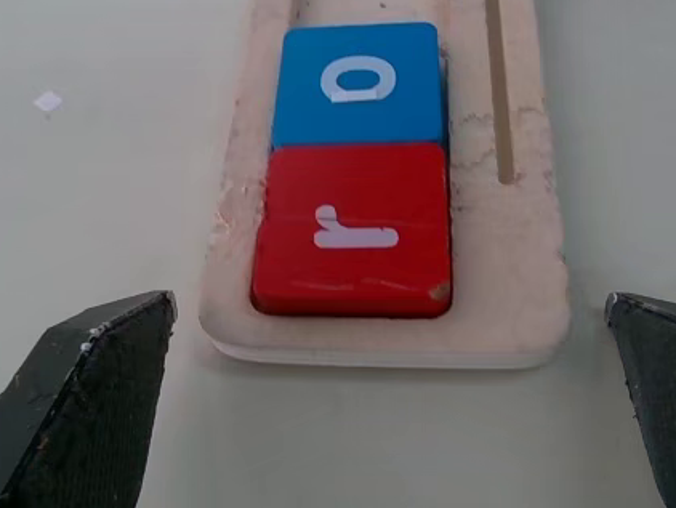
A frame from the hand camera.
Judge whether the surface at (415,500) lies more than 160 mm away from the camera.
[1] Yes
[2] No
2

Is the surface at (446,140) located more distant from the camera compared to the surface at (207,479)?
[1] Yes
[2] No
1

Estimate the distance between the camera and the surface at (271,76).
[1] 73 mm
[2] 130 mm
2

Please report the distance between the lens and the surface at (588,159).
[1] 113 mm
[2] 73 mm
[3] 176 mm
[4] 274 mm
1

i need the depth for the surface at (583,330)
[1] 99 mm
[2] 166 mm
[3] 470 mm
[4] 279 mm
1

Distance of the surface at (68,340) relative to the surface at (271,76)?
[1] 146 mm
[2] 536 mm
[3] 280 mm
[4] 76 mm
4

